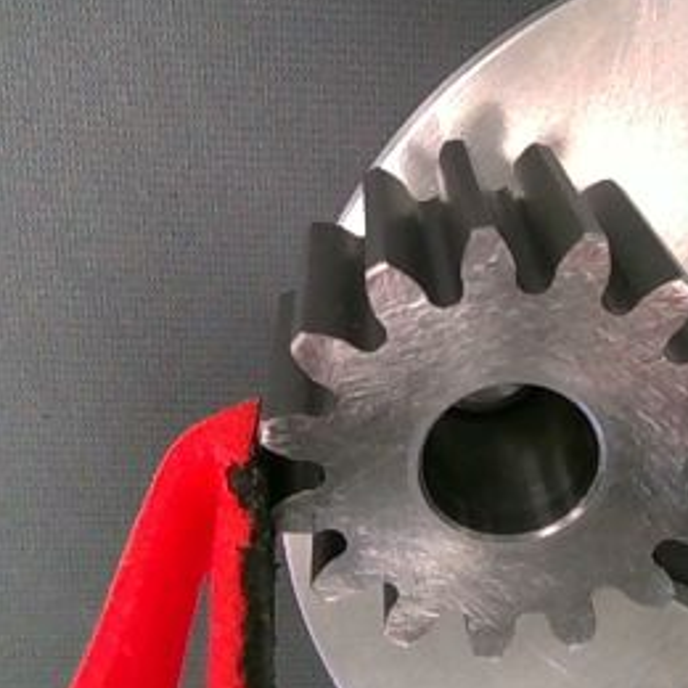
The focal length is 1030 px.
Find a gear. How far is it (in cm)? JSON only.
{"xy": [509, 374], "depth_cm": 8.3}
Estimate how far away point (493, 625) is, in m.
0.091
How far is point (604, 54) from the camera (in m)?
0.110
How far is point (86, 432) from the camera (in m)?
0.130
